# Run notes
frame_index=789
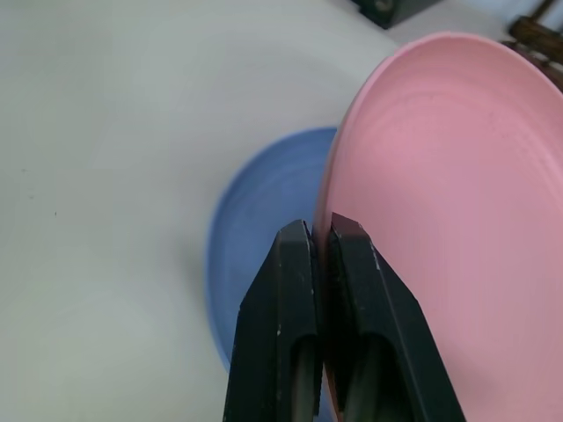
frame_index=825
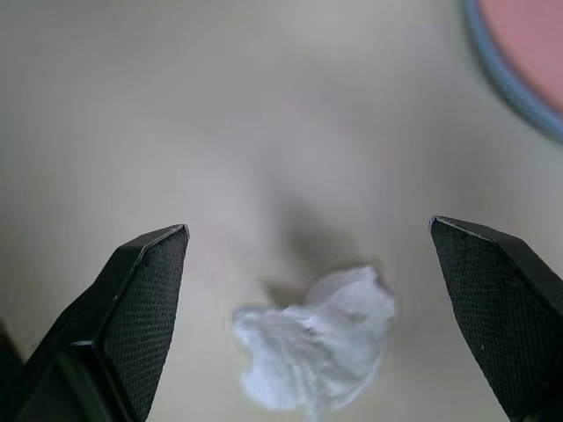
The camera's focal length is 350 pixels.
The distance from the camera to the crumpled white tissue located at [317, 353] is 0.15 m.
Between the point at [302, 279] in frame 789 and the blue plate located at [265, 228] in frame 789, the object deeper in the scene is the blue plate located at [265, 228] in frame 789.
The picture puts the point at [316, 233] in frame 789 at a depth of 0.09 m.
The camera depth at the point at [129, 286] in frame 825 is 0.06 m.
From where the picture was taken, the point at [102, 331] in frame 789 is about 0.16 m away.
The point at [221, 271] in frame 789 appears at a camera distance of 0.17 m.
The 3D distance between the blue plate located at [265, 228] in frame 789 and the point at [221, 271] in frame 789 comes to 0.04 m.
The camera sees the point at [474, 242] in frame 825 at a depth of 0.08 m.
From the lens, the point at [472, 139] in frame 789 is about 0.16 m away.
